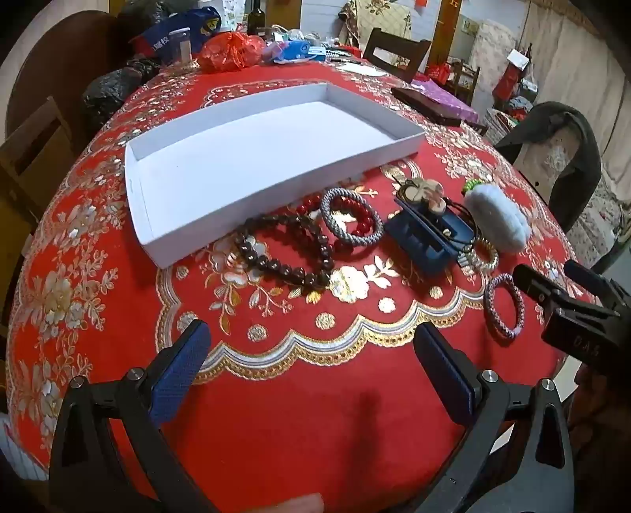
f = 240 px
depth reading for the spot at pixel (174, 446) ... 98mm
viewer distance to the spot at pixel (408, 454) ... 106mm
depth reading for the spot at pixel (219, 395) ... 122mm
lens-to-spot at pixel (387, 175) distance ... 250mm
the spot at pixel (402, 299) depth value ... 167mm
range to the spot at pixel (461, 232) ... 173mm
